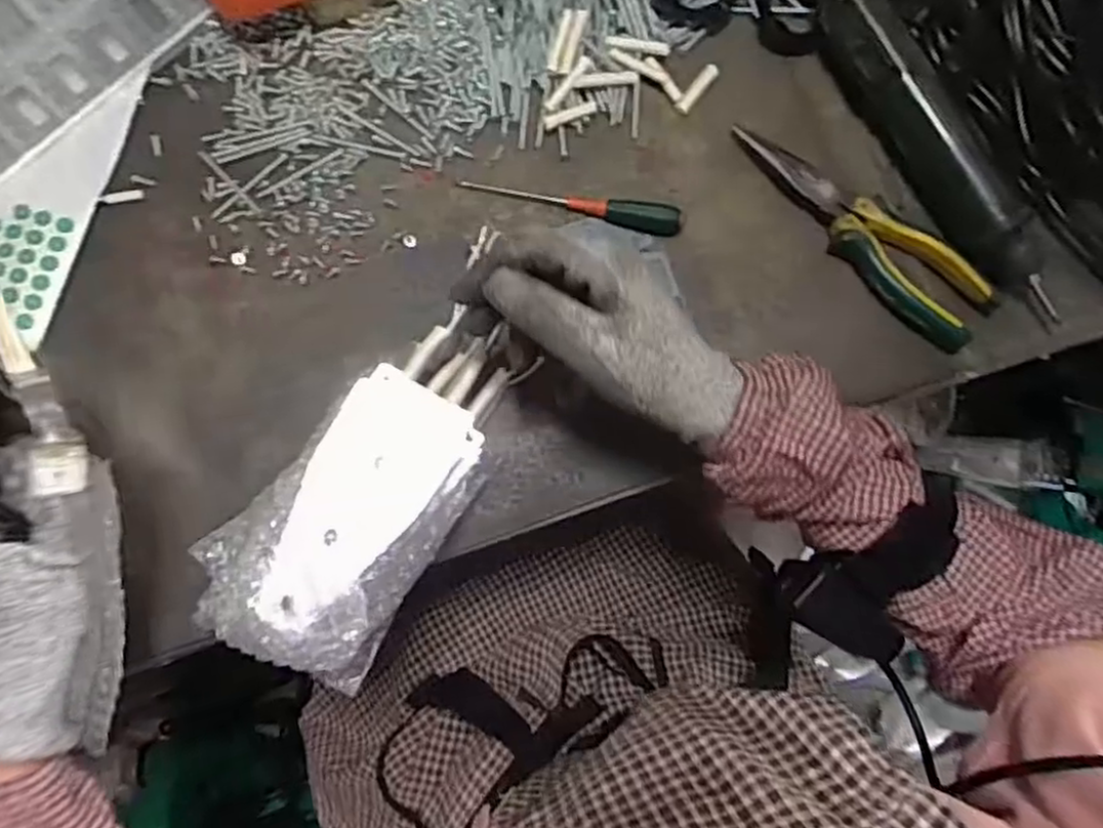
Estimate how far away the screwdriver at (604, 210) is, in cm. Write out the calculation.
Edge pixels: (457, 182), (681, 226)
Physical span across the line of sight ≈ 14.8 cm
Span in pixels = √((681 - 457)² + (226 - 182)²) = 228 px
Focal length ≈ 750 px
Distance from the camera = focal length × physical span / span in pixels = 750 × 14.8 / 228 = 48.7 cm
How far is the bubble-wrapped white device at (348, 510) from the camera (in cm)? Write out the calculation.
Edge pixels: (446, 326), (244, 654)
Physical span across the line of sight ≈ 20.9 cm
Span in pixels = √((446 - 244)² + (654 - 326)²) = 385 px
Distance from the camera = focal length × physical span / span in pixels = 750 × 20.9 / 385 = 40.7 cm
